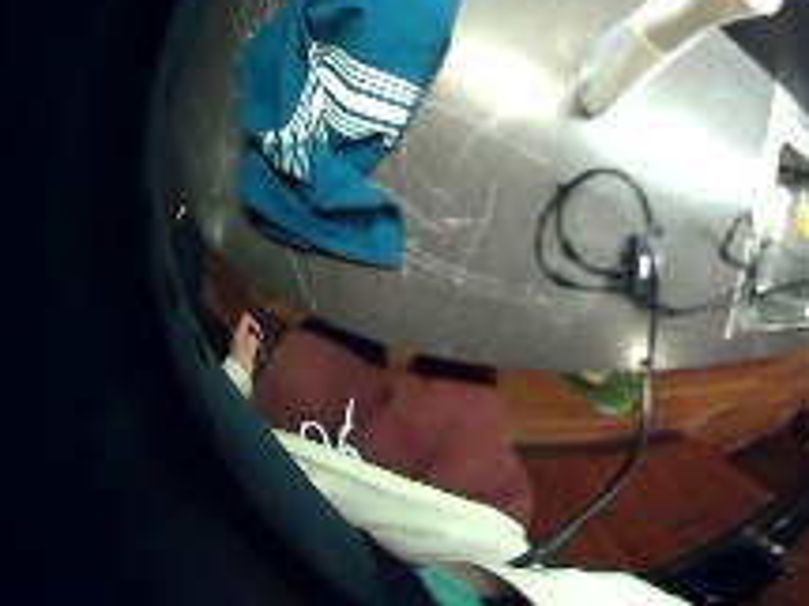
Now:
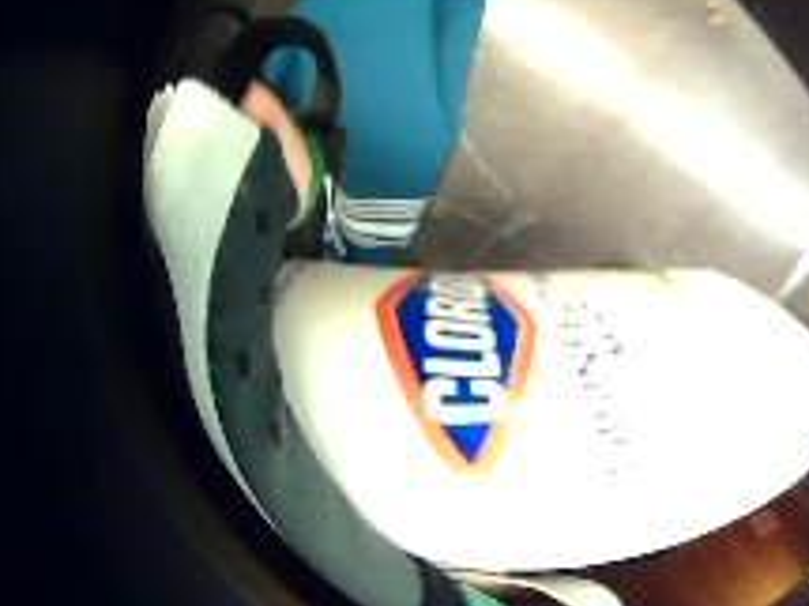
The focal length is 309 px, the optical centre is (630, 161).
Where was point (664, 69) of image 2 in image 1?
[591, 1]
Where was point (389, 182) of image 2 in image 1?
[395, 58]
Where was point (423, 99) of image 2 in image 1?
[430, 4]
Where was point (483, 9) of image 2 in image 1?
out of view
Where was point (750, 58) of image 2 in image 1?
out of view
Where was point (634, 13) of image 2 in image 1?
out of view
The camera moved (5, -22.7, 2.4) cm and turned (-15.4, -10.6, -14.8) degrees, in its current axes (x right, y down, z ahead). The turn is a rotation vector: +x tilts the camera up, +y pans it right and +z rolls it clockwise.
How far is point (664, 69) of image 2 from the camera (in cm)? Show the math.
In image 1: (591, 1)
Lens distortion: too large to triangulate
Depth ≈ 29.4 cm
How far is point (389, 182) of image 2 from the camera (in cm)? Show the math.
In image 1: (395, 58)
Lens distortion: too large to triangulate
Depth ≈ 19.8 cm
